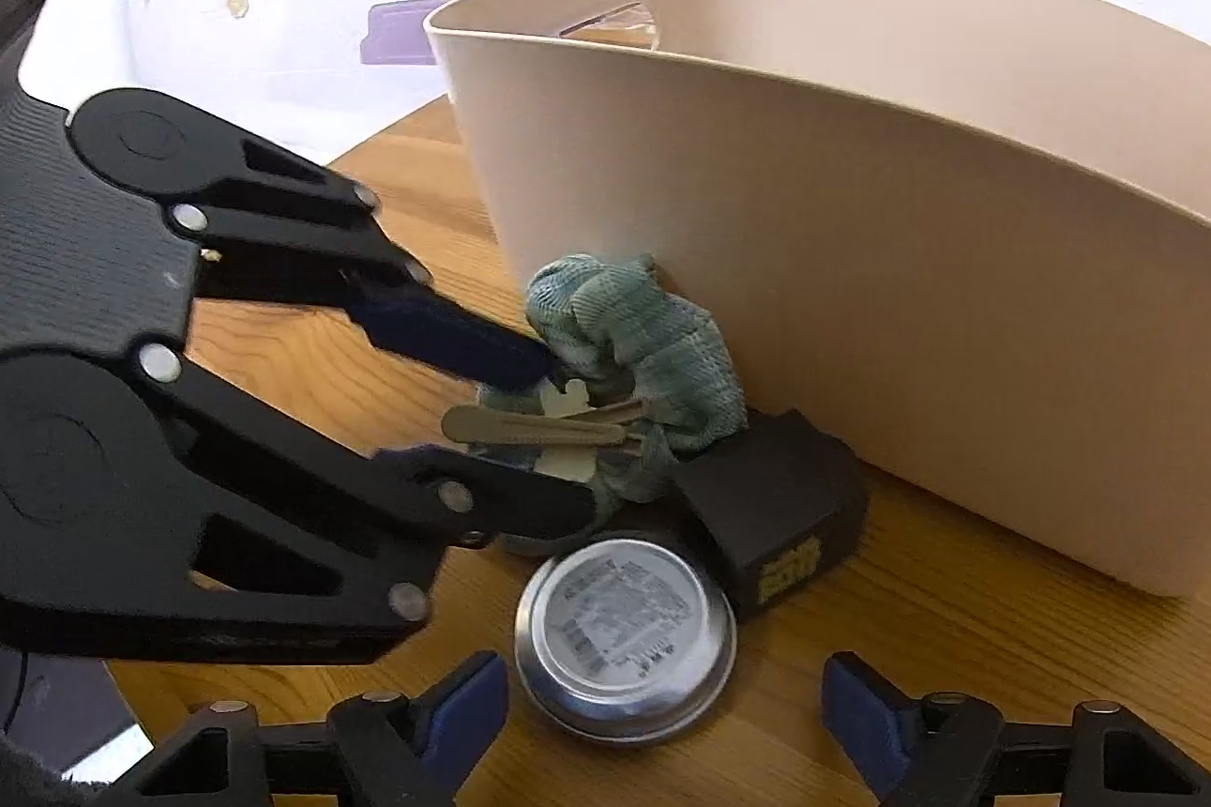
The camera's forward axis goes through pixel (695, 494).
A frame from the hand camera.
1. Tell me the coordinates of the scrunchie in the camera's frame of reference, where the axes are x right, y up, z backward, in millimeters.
(-6, 39, -167)
